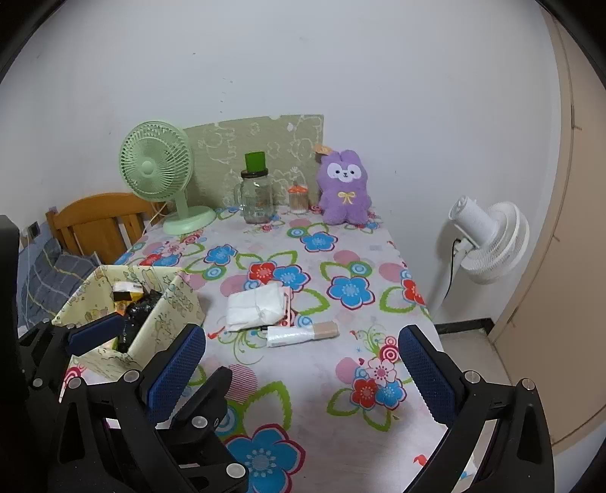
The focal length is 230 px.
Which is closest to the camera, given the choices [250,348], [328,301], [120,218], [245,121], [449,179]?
[250,348]

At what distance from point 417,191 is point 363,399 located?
66.3cm

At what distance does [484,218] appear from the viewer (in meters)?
0.516

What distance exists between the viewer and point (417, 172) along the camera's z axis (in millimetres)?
636

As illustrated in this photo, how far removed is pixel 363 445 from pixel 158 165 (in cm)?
62.5

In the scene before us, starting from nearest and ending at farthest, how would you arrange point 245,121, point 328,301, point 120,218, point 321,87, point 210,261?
point 328,301
point 210,261
point 321,87
point 245,121
point 120,218

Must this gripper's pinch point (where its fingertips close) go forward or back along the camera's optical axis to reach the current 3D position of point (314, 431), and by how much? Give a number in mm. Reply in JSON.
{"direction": "forward", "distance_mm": 68}

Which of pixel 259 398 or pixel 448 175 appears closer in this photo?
pixel 259 398

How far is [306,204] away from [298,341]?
1.454 ft

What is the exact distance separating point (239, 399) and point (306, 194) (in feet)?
1.739

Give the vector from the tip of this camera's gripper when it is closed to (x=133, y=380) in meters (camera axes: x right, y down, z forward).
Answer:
(-0.062, 0.007, -0.069)

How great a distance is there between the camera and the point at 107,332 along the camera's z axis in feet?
0.394

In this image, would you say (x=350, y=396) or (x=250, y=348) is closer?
(x=350, y=396)

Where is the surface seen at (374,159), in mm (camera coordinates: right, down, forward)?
(221, -302, 629)

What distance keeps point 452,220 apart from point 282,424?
2.200ft

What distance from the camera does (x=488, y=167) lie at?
1.918ft

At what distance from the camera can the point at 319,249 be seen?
0.493 meters

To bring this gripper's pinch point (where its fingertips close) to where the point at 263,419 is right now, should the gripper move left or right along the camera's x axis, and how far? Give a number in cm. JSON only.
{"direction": "left", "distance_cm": 4.1}

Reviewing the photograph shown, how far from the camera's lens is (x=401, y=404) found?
0.696 ft

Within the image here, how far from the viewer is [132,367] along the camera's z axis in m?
0.166

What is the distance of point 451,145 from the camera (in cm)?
57.1

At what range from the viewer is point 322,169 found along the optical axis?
1.958 feet

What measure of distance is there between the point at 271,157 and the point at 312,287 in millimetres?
444

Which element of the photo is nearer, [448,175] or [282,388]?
[282,388]

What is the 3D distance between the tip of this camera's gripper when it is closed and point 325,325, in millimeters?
182

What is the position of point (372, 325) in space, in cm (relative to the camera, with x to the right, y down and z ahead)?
(10.3, 9.4, 31.8)

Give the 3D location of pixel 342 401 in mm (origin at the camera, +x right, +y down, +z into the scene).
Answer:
(47, 159, 226)
